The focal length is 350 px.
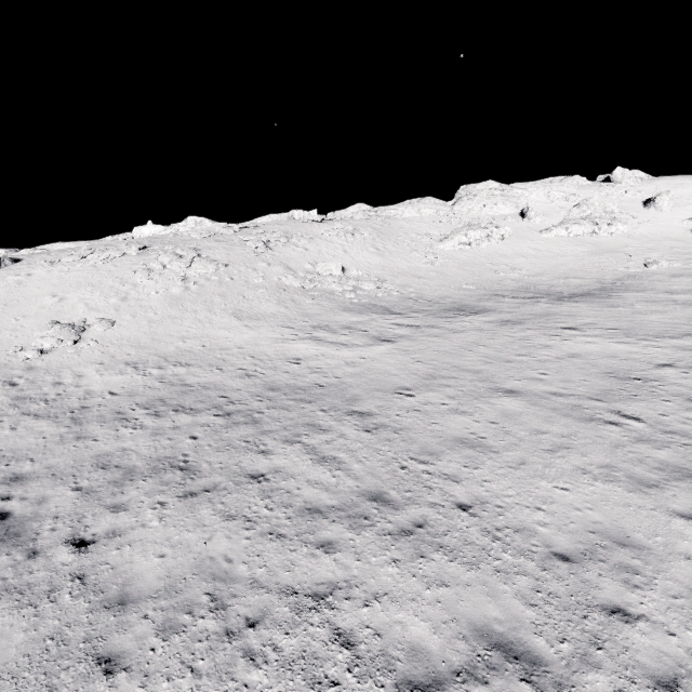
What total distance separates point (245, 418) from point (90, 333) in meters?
16.3

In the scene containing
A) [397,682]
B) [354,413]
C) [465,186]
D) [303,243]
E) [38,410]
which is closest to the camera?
[397,682]

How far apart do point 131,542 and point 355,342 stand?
14.8m

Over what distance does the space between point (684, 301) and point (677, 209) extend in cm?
3690

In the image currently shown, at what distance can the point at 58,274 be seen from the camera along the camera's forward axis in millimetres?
31531

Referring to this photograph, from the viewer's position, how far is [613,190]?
57.4 metres

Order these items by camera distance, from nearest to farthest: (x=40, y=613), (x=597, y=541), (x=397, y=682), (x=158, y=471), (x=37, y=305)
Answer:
1. (x=397, y=682)
2. (x=40, y=613)
3. (x=597, y=541)
4. (x=158, y=471)
5. (x=37, y=305)

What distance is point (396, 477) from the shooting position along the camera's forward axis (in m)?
10.0

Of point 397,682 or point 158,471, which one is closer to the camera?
point 397,682

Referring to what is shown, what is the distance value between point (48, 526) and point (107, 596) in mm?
3296

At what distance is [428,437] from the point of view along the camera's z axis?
1176cm

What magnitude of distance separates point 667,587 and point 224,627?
8850 millimetres

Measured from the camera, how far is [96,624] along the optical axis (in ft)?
21.2

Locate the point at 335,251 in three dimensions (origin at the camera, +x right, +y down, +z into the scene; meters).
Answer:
(-1.18, -10.91, 39.91)

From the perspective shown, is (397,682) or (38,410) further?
(38,410)

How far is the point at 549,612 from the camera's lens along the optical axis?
6.62 metres

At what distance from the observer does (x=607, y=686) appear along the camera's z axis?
18.4 ft

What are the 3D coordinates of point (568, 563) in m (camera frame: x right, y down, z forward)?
(4.84, 4.75, 7.54)

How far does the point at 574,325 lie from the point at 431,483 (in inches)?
700

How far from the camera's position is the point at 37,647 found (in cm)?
611

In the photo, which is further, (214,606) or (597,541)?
(597,541)

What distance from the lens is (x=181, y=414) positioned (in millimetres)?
13891

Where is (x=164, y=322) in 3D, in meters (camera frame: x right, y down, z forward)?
(-12.64, -1.62, 24.16)
